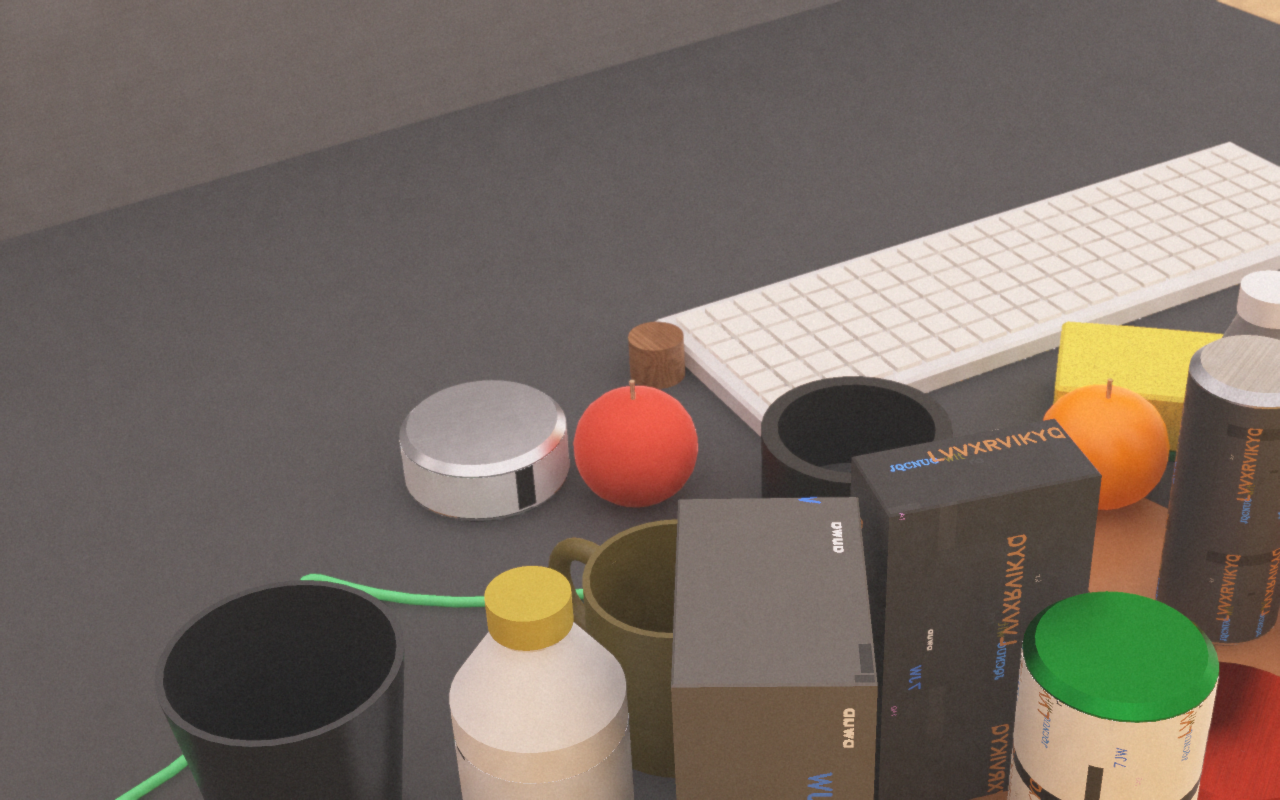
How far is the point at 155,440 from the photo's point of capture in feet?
3.176

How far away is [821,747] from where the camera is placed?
575 millimetres

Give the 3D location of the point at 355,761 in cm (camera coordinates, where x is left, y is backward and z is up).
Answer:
(10.2, -64.2, -13.0)

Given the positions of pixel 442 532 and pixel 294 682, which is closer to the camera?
pixel 294 682

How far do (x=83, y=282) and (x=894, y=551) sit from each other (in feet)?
2.185

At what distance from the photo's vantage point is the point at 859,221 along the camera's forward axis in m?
1.141

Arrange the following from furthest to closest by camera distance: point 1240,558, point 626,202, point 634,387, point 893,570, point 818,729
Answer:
point 626,202 > point 634,387 > point 1240,558 > point 893,570 > point 818,729

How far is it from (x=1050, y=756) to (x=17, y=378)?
66.3 centimetres

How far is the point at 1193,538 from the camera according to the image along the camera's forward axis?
0.766m

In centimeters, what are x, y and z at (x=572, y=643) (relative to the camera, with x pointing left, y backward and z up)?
(2.3, -62.0, -8.5)

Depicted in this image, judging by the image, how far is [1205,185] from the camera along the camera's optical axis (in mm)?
1125

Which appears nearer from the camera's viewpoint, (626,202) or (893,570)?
(893,570)

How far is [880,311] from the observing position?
1017 millimetres

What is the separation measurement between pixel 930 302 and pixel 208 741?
54.0 cm

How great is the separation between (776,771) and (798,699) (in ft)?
0.106

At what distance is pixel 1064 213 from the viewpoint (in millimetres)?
1105

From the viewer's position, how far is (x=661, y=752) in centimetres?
73.2

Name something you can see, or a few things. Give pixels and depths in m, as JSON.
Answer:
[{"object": "bottle", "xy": [540, 701], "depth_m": 0.612}, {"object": "can", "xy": [1227, 493], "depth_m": 0.744}]
